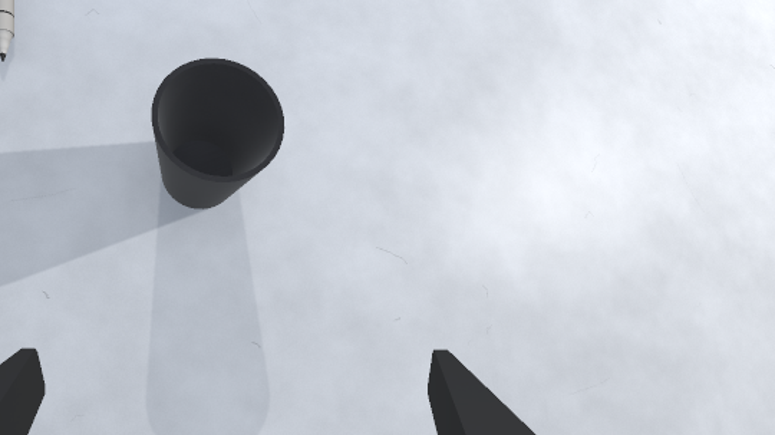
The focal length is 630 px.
Straight-line range from the fingertips to the cup: 0.261 metres.
The surface at (649,316) is located 0.416 metres from the end effector's fingertips.
